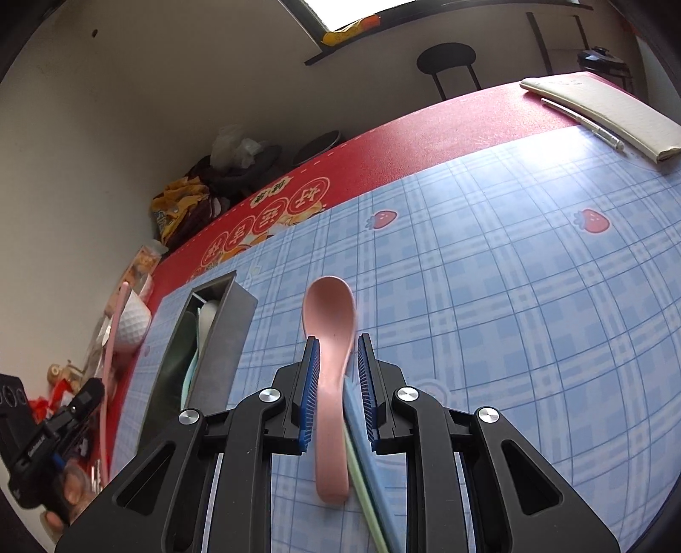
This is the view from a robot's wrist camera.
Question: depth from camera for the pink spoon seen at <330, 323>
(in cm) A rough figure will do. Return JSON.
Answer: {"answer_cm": 17}

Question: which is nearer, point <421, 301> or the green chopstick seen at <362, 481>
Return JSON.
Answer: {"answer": "green chopstick seen at <362, 481>"}

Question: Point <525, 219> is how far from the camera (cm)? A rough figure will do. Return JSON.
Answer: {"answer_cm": 15}

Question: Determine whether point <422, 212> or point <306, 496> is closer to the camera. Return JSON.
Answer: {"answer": "point <306, 496>"}

